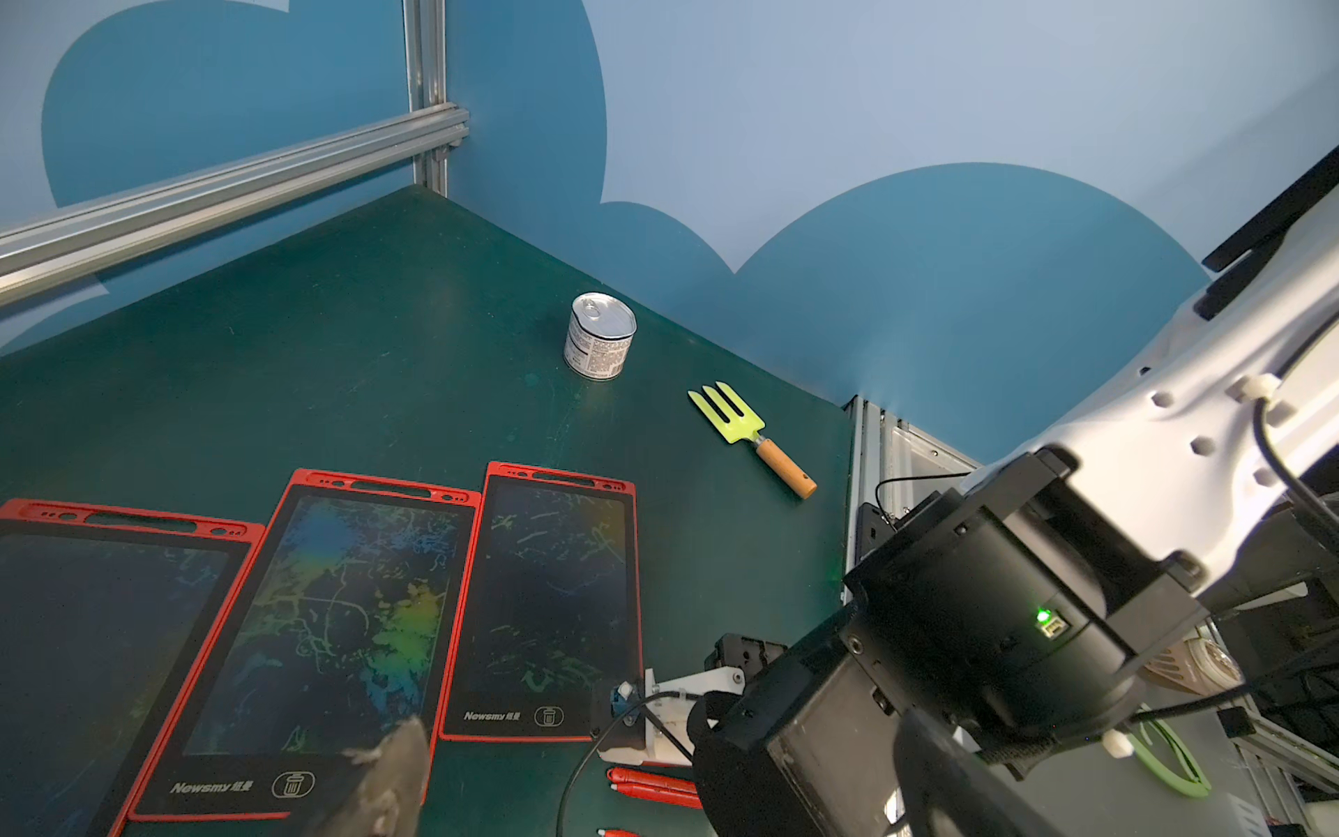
From the image, the width of the can is estimated at 6.8 cm.
For the red stylus at (x=630, y=789) versus the can, closer to the camera is the red stylus.
The green fork appears at a camera distance of 57.7 cm.
